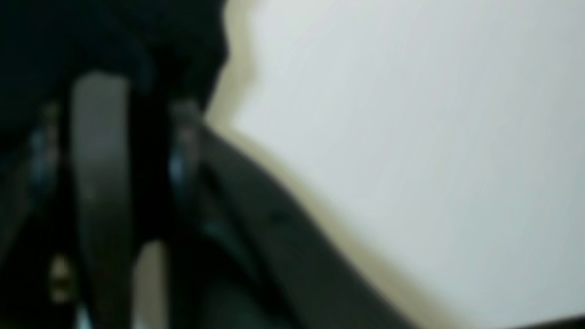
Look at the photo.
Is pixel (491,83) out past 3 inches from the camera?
yes

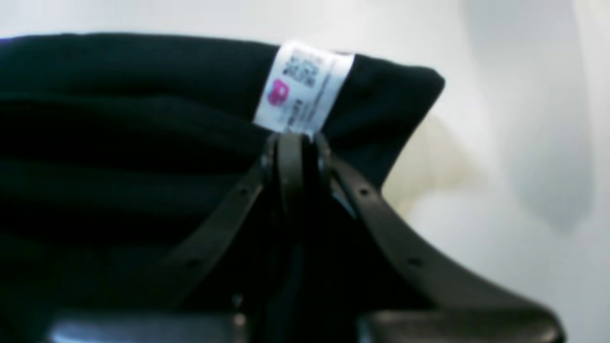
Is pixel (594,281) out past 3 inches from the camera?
yes

